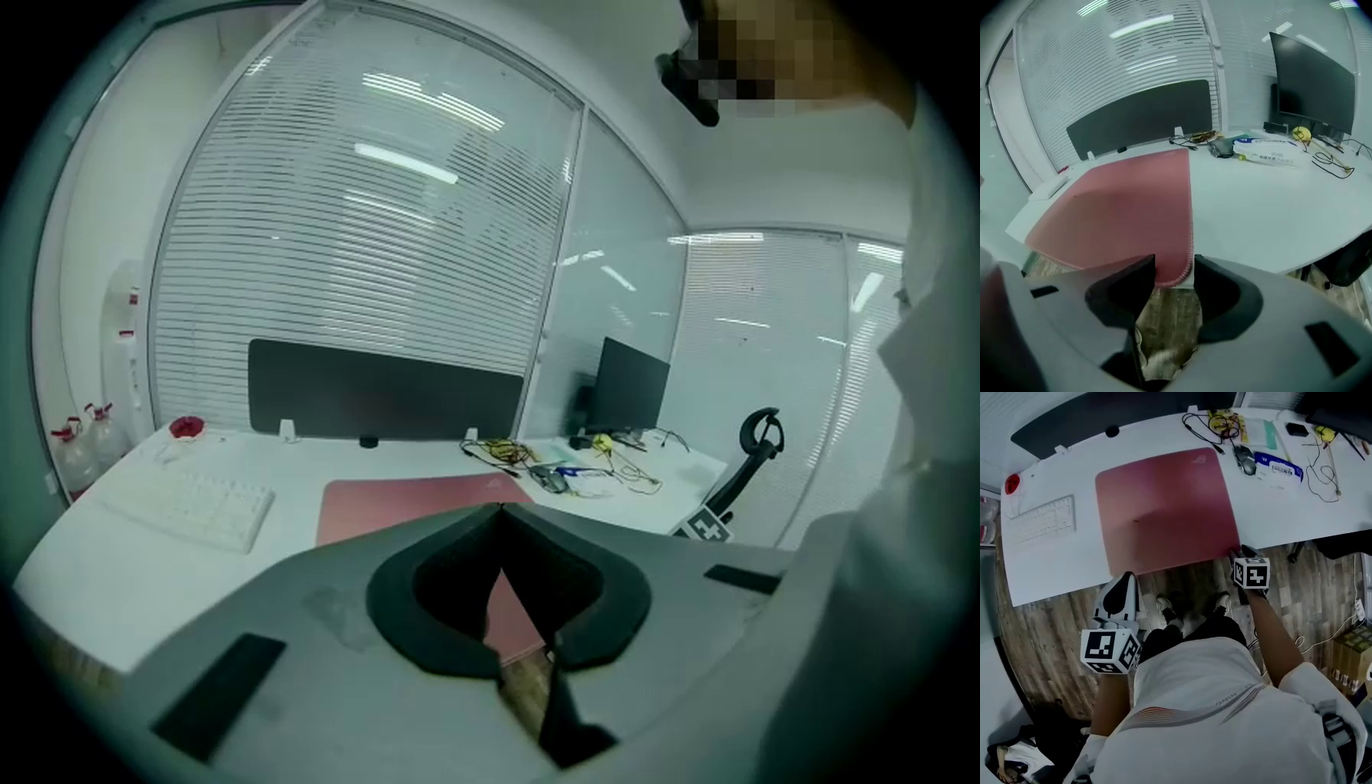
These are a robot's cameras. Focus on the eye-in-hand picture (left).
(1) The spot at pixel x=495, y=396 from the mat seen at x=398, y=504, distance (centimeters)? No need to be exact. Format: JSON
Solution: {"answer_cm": 44}
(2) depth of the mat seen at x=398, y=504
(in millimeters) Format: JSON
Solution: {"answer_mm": 396}
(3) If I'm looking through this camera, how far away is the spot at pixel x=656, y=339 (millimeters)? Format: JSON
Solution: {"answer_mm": 1273}
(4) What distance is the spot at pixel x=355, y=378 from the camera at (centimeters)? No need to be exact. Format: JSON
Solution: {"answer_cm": 53}
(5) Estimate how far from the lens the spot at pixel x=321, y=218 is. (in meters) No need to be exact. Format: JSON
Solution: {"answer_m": 0.41}
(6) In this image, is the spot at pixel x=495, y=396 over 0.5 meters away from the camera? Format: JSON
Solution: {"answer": true}
